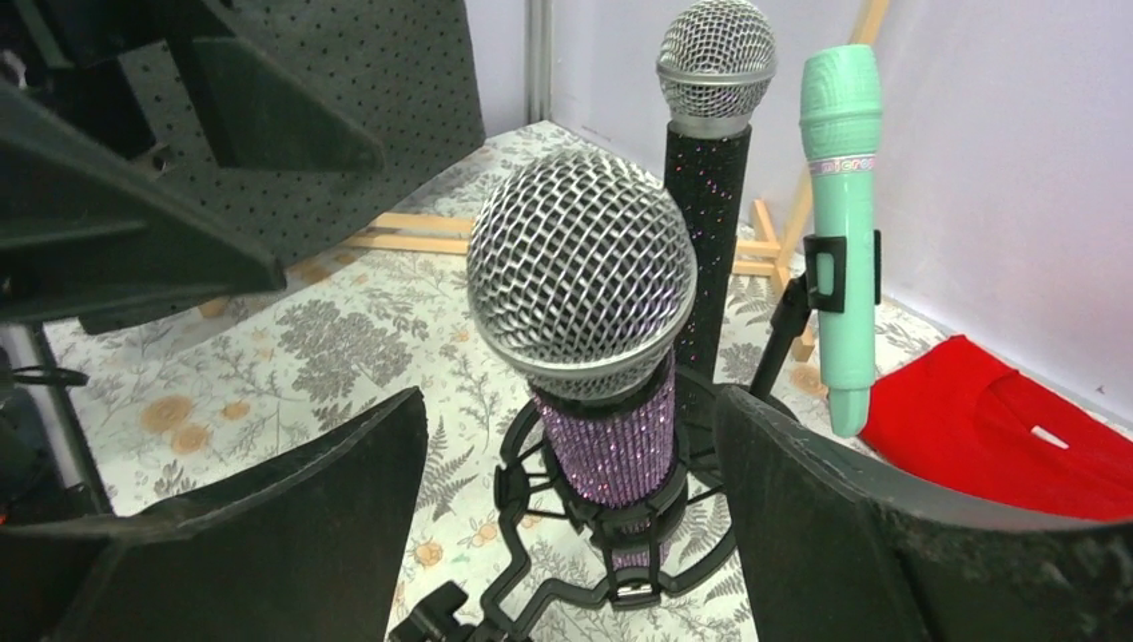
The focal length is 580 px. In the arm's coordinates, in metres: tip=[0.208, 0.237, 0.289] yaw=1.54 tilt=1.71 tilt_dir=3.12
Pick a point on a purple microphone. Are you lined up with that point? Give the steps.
Purple microphone: at (580, 248)
Where the gripper would land, going straight down: (568, 398)
Gap right in the image ≈ 0.000 m
Gap up in the image ≈ -0.004 m
Image right, in the arm's axes = (cos(yaw), sin(yaw)) = (cos(1.54), sin(1.54)) = (0.031, 1.000)
Image up, in the arm's axes = (-sin(yaw), cos(yaw)) = (-1.000, 0.031)
Move = gap right * image right + gap up * image up = 0.000 * (0.031, 1.000) + (-0.004) * (-1.000, 0.031) = (0.004, 0.000) m
Target = tip + move = (0.208, 0.237) + (0.004, 0.000) = (0.212, 0.237) m
Length of the move = sqrt(0.004^2 + 0.000^2) = 0.004 m
Lined up (within 0.02 m)? 0.004 < 0.02, so yes
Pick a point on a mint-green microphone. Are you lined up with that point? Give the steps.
Mint-green microphone: at (839, 121)
Where the gripper would land, going straight down: (568, 398)
Gap right in the image ≈ 0.152 m
Gap up in the image ≈ 0.222 m
Image right, in the arm's axes = (cos(yaw), sin(yaw)) = (cos(1.54), sin(1.54)) = (0.031, 1.000)
Image up, in the arm's axes = (-sin(yaw), cos(yaw)) = (-1.000, 0.031)
Move = gap right * image right + gap up * image up = 0.152 * (0.031, 1.000) + 0.222 * (-1.000, 0.031) = (-0.217, 0.159) m
Target = tip + move = (0.208, 0.237) + (-0.217, 0.159) = (-0.009, 0.396) m
Length of the move = sqrt((-0.217)^2 + 0.159^2) = 0.269 m
Lined up (within 0.02 m)? 0.269 >= 0.02, so no
